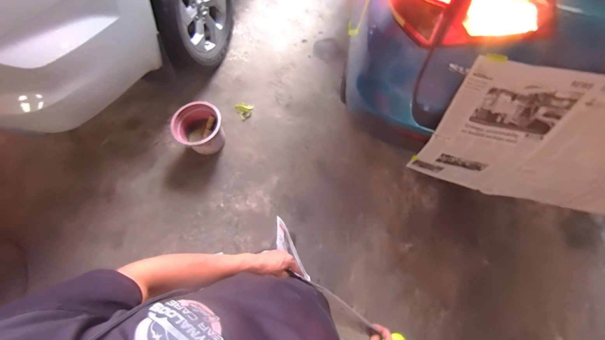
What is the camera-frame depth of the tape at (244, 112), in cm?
169.3
